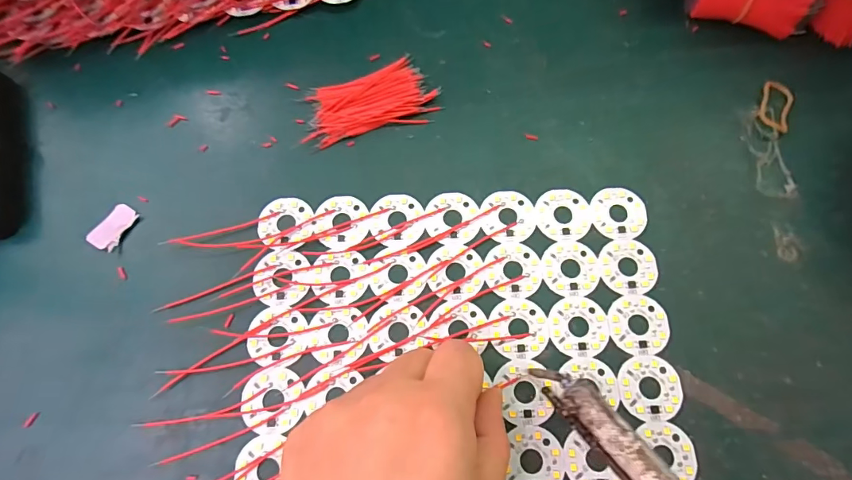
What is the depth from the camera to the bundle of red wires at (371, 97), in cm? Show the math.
Edges: (301, 142), (440, 108)
Actual size across the view ≈ 8.7 cm
Size in the image = √((440 - 301)² + (142 - 108)²) = 143 px
Focal length ≈ 440 px
Depth = focal length × actual size / size in the image = 440 × 8.7 / 143 = 26.8 cm
